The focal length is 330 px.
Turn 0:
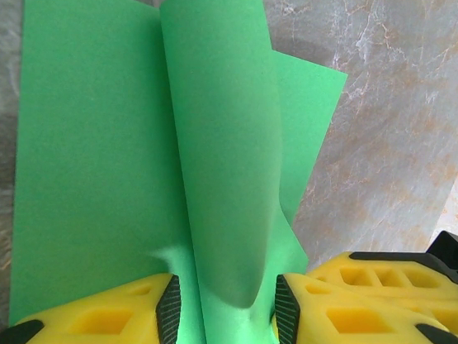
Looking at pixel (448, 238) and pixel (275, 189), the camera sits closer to pixel (275, 189).
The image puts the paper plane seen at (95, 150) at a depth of 6.3 centimetres.
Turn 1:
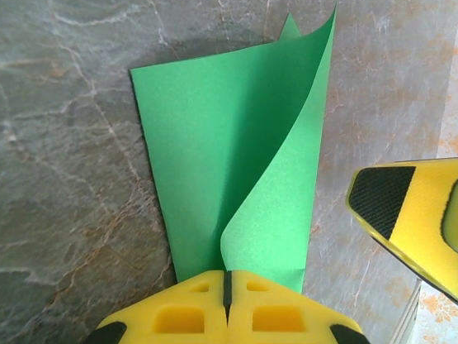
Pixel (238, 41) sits 9.6 centimetres from the camera.
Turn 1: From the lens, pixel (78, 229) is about 6.6 centimetres away.
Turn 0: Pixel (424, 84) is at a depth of 21.1 centimetres.
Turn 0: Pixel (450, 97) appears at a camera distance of 28.2 centimetres.
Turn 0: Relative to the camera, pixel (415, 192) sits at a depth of 31.6 centimetres.
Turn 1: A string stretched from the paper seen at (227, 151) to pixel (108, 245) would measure 3.9 centimetres.
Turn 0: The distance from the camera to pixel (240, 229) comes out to 8.1 centimetres.
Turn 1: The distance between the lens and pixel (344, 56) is 16.0 centimetres.
